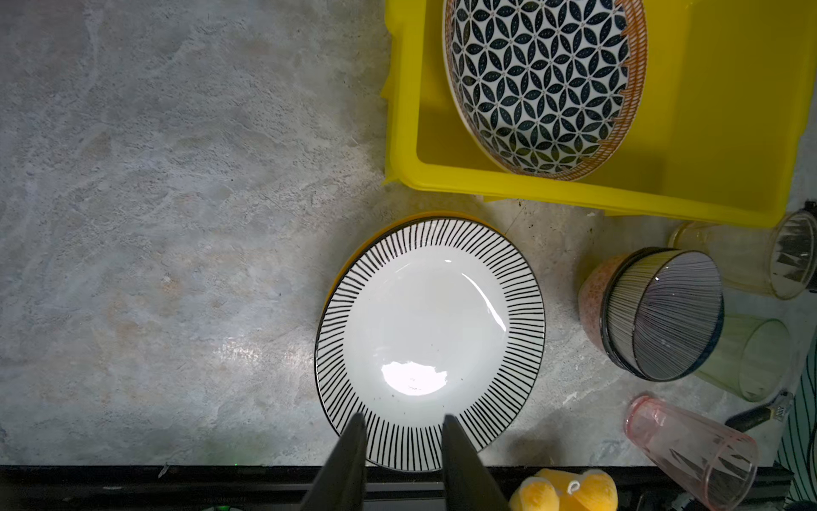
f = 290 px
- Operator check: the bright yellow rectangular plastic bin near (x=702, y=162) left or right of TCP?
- right
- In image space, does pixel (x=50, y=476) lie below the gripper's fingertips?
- yes
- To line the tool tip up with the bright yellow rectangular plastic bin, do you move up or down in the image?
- up
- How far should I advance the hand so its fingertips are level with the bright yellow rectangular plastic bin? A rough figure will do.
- 25 centimeters
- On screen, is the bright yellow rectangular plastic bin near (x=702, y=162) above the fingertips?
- yes
